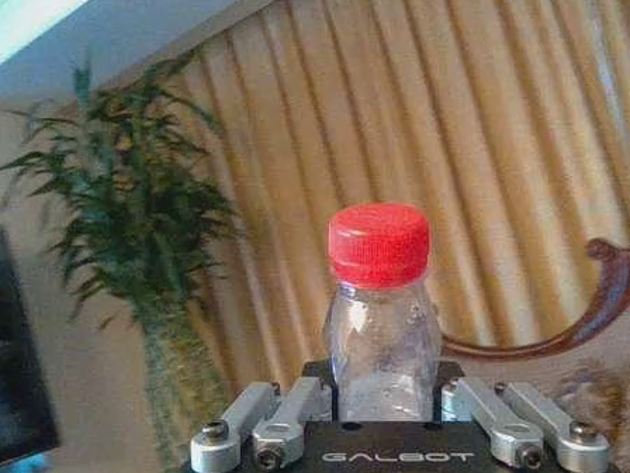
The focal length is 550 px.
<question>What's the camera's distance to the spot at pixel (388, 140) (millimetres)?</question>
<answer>About 2313mm</answer>
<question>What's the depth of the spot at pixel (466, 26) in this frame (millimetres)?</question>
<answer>About 2109mm</answer>
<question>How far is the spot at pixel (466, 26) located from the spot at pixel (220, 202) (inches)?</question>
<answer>About 46.5in</answer>
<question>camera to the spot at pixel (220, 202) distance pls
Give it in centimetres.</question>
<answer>About 221.3cm</answer>
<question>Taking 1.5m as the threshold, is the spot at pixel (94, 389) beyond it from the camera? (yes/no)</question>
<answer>Yes</answer>
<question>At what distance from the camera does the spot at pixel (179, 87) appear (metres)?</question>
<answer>About 2.800m</answer>
